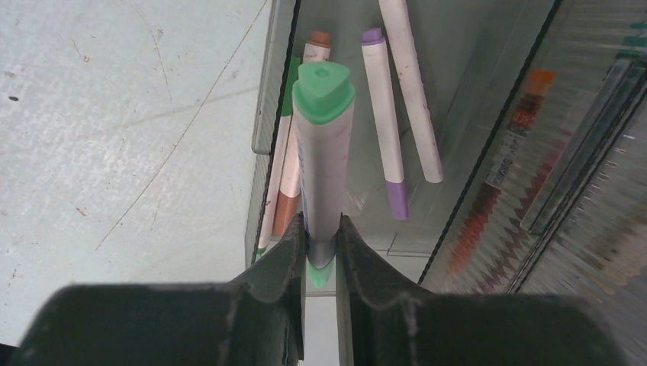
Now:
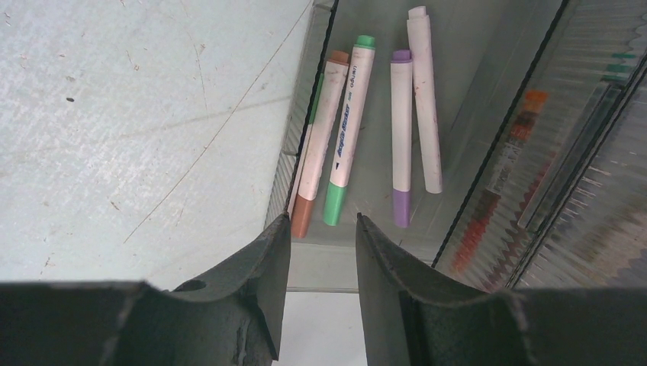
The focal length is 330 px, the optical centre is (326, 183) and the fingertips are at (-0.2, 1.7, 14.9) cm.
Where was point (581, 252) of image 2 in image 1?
[588, 258]
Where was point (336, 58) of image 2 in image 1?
[315, 39]
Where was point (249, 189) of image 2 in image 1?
[228, 187]
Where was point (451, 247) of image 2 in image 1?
[447, 245]
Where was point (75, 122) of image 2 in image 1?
[23, 123]
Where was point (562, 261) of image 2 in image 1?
[567, 266]
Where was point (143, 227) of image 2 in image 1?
[115, 233]
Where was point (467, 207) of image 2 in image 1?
[464, 202]
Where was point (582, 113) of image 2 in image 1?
[598, 97]
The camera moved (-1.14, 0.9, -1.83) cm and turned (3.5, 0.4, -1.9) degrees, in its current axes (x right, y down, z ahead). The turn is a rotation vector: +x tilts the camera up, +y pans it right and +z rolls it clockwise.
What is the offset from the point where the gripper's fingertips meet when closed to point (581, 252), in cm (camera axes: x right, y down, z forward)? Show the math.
In image 1: (588, 258)
Lens distortion: small
Without the rotation = (588, 258) rotated by (-3.5, -0.4, 1.9) degrees = (586, 288)
Parallax in y = 288 - 252 = 36 px
Pixels from centre = 288 - 183 = 105 px
Depth = (focal length · move down - pixels from centre · move ahead) / parallax = (330 · 0.9 - 105 · (-1.83)) / 36 = (297 - (-192.15)) / 36 = 489.15 / 36 = 13.6 cm
Right of the camera = (x - centre x) · depth / focal length = (581 - 326) · 13.6 / 330 = 10.5 cm
Down from the camera = (y - centre y) · depth / focal length = (252 - 183) · 13.6 / 330 = 2.8 cm
Offset = (right, down, depth) - fingertips = (10.5, 2.8, 13.6) - (-0.2, 1.7, 14.9) = (10.7, 1.1, -1.3) cm
Would the fingertips close on that exact spot? no
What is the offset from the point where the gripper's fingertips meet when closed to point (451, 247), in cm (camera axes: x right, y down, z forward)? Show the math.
In image 1: (447, 245)
Lens distortion: small
Without the rotation = (447, 245) rotated by (-3.5, -0.4, 1.9) degrees = (444, 270)
Parallax in y = 270 - 247 = 23 px
Pixels from centre = 270 - 183 = 87 px
Depth = (focal length · move down - pixels from centre · move ahead) / parallax = (330 · 0.9 - 87 · (-1.83)) / 23 = (297 - (-159.21)) / 23 = 456.21 / 23 = 19.8 cm
Right of the camera = (x - centre x) · depth / focal length = (451 - 326) · 19.8 / 330 = 7.5 cm
Down from the camera = (y - centre y) · depth / focal length = (247 - 183) · 19.8 / 330 = 3.8 cm
Offset = (right, down, depth) - fingertips = (7.5, 3.8, 19.8) - (-0.2, 1.7, 14.9) = (7.7, 2.1, 4.9) cm
Would the fingertips close on that exact spot? no
